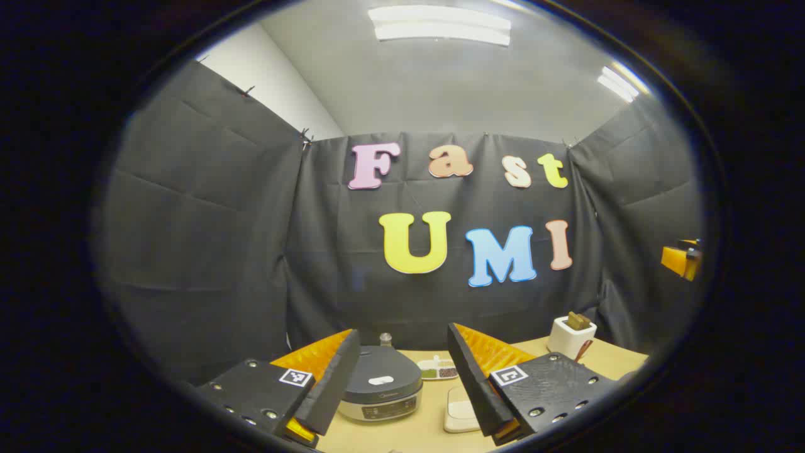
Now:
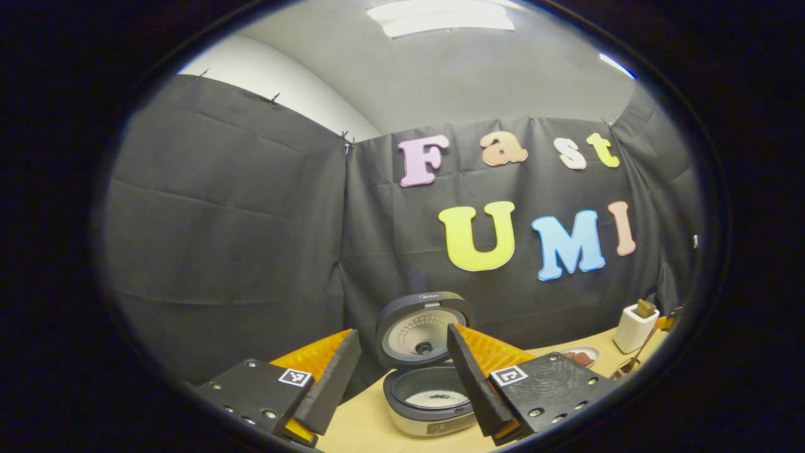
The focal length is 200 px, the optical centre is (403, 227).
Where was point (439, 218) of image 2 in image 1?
[380, 221]
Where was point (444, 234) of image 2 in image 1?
[382, 237]
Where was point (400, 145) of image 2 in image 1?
[354, 148]
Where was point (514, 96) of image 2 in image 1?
[481, 110]
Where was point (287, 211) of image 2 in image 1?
[241, 203]
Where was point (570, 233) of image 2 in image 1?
[502, 245]
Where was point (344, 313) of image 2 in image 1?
[287, 304]
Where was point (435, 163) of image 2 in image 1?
[383, 170]
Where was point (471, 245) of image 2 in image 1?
[407, 249]
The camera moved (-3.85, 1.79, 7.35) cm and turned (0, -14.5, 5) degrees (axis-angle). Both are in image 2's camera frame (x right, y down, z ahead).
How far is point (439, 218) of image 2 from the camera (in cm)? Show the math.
Same point in image 1: (380, 221)
Lens distortion: small
Without the rotation = (380, 221) rotated by (0, 14.5, -5) degrees = (430, 221)
Shift in x = 430 − 439 = -9 px, too small to triangulate
Depth ≈ 92.3 cm
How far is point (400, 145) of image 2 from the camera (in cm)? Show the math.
Same point in image 1: (354, 148)
Lens distortion: too large to triangulate
Depth ≈ 116.0 cm
